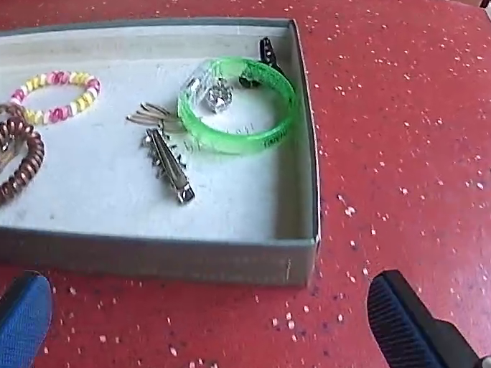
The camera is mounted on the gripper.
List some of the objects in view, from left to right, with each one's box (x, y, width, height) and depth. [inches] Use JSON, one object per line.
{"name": "pink yellow bead bracelet", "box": [9, 70, 92, 56], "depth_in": 12.6}
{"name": "metal hair clip", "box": [144, 128, 51, 76], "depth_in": 9.7}
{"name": "green bracelet", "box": [178, 57, 121, 97], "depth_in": 10.1}

